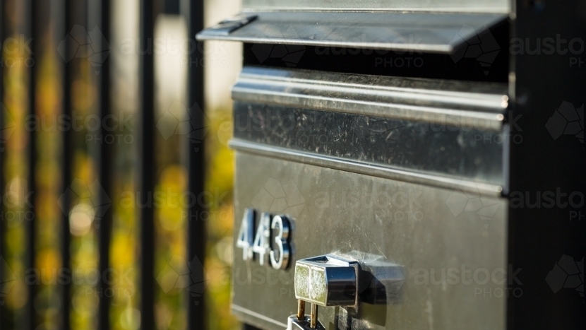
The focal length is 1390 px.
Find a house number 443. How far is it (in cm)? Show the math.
Position in the image: (265, 239)
Edge pixels: (243, 212), (288, 264)
Apparent span = √((288 − 243)² + (264 − 212)²) = 69 px
True span ≈ 3.8 cm
Distance from the camera = focal length × true span ÷ apparent span = 1390 × 3.8 ÷ 69 = 76.6 cm
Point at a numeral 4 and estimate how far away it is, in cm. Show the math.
Position in the image: (246, 233)
Edge pixels: (244, 259), (248, 208)
Apparent span = √((248 − 244)² + (259 − 208)²) = 51 px
True span ≈ 2.9 cm
Distance from the camera = focal length × true span ÷ apparent span = 1390 × 2.9 ÷ 51 = 79.0 cm
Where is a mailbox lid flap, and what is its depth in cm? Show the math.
Position in the image: (357, 30)
Edge pixels: (196, 34), (505, 18)
Apparent span = √((505 − 196)² + (34 − 18)²) = 309 px
True span ≈ 14.7 cm
Distance from the camera = focal length × true span ÷ apparent span = 1390 × 14.7 ÷ 309 = 66.1 cm
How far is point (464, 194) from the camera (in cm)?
61.1
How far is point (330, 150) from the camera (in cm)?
69.6
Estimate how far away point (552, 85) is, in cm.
60.1
